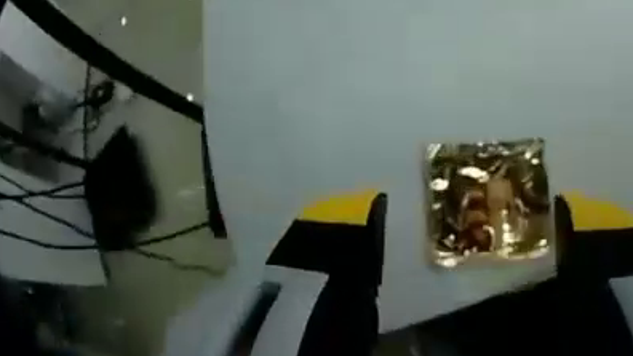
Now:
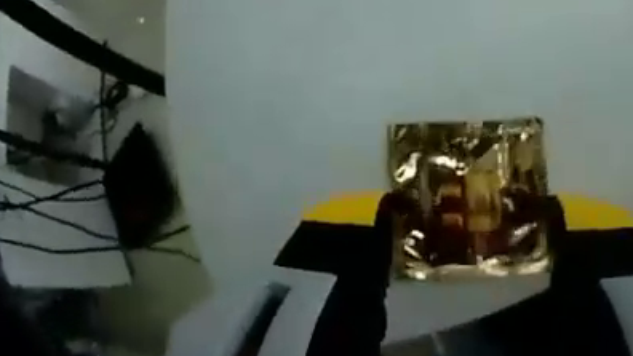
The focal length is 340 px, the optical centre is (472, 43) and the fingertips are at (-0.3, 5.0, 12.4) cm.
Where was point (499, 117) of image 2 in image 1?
[510, 138]
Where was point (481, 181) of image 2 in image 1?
[499, 187]
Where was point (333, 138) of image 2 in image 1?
[362, 150]
